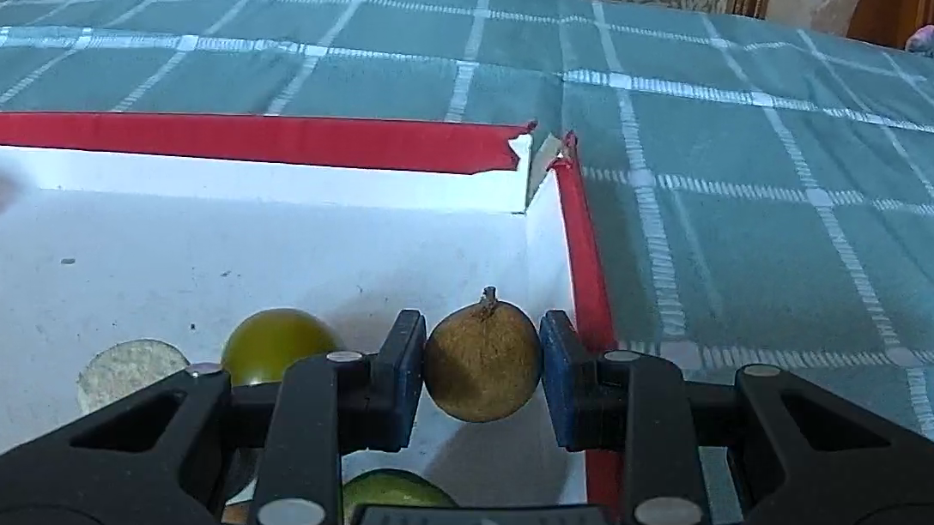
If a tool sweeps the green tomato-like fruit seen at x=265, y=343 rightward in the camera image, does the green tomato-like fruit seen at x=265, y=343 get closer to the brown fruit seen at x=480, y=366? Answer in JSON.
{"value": "yes"}
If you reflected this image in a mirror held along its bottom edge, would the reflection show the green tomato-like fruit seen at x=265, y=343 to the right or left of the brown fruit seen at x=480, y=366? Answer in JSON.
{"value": "left"}
